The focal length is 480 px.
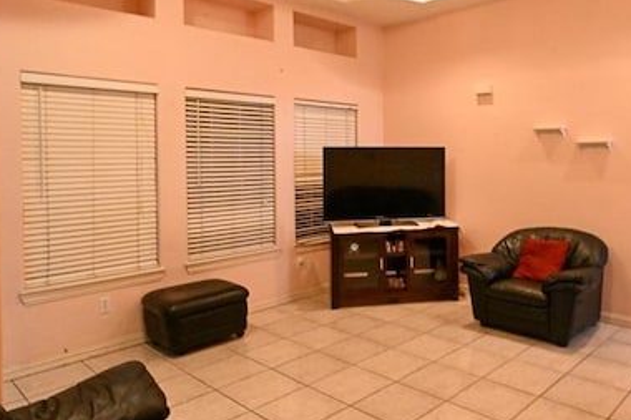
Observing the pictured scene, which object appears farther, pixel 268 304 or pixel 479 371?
pixel 268 304

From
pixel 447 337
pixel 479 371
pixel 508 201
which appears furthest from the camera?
pixel 508 201

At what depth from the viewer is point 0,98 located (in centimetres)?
369

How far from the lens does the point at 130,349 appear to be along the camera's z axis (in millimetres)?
4295

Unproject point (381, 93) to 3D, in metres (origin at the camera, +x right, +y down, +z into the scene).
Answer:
(0.86, -1.50, 5.97)

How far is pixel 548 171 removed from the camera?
4370mm

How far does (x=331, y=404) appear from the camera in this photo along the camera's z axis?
123 inches

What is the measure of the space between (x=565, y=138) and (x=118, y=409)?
4044mm

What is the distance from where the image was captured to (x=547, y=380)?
3.15 metres

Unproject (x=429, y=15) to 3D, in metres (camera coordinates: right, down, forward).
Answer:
(1.35, -2.30, 5.32)

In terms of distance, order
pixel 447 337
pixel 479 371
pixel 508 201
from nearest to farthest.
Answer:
pixel 479 371, pixel 447 337, pixel 508 201

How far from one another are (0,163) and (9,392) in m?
1.53

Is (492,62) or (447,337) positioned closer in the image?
(447,337)

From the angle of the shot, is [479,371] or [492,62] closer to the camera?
[479,371]

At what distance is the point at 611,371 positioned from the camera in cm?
320

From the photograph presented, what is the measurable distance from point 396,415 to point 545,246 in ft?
7.04

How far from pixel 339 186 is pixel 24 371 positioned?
2902 mm

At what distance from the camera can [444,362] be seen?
3.57 metres

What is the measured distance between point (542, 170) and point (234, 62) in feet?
10.5

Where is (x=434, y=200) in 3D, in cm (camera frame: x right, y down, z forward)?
(132, -11, 509)

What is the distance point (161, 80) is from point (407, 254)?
2857mm

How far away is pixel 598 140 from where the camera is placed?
391cm

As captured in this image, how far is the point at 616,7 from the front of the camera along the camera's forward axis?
3.70 metres
